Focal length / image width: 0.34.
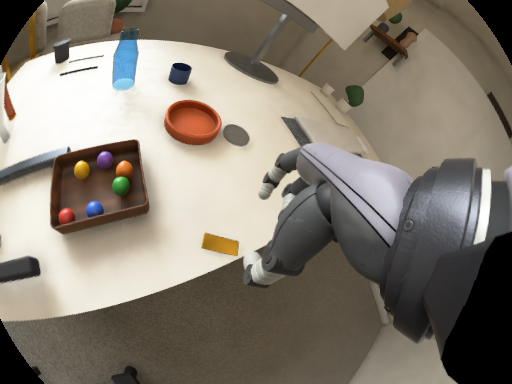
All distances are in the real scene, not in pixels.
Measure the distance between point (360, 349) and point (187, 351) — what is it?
5.894ft

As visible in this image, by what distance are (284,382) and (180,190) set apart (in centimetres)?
144.5

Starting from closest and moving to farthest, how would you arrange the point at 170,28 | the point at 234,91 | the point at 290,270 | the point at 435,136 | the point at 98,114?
the point at 290,270
the point at 98,114
the point at 234,91
the point at 435,136
the point at 170,28

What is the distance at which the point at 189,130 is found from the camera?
1.061ft

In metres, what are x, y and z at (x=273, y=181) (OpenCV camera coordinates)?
(0.018, -0.011, 0.178)

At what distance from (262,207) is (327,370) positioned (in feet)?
5.599

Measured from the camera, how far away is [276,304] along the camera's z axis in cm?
97.3

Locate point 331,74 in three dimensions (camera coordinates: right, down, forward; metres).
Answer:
(0.860, -1.339, 1.511)

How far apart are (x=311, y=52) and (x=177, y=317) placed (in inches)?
110.45

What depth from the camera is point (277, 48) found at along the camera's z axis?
5.550 ft

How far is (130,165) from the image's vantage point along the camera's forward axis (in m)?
0.210

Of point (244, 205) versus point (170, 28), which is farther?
point (170, 28)

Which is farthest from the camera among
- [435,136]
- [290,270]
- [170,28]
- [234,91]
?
[170,28]

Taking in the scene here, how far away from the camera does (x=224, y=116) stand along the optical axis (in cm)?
40.5

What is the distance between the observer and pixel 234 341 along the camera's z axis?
0.731 metres

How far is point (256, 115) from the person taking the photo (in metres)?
0.479

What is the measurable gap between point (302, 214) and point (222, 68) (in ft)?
2.284

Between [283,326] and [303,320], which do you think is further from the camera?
[303,320]

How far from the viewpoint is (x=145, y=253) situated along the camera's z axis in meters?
0.193

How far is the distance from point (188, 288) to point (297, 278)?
2.551 feet

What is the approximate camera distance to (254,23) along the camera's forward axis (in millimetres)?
1248

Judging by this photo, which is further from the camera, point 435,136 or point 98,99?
point 435,136

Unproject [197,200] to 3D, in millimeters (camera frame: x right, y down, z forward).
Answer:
(-96, 14, 272)
